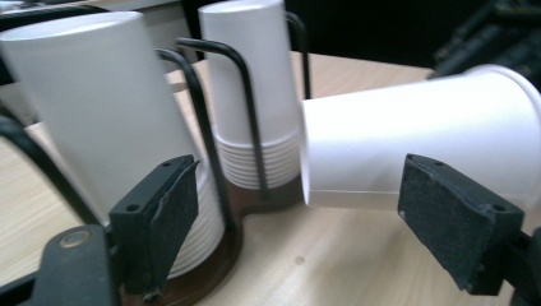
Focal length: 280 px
Looking at this photo, what's the depth of pixel (12, 168), in cm? Reply in plain English.
It's about 31.5 cm away.
Looking at this photo, what's the depth of the held cup near (420, 134), in cm? Reply in plain English.
It's about 12.4 cm away.
Looking at this photo, what's the depth of pixel (317, 177), in cm? Reply in plain English.
It's about 13.4 cm away.
Looking at this photo, what's the depth of pixel (120, 36), in cm? Reply in plain English.
It's about 10.9 cm away.
Looking at this photo, what's the depth of pixel (267, 26), in cm? Reply in plain English.
It's about 17.0 cm away.
Looking at this photo, what's the depth of pixel (70, 40), in cm? Reply in plain English.
It's about 9.9 cm away.
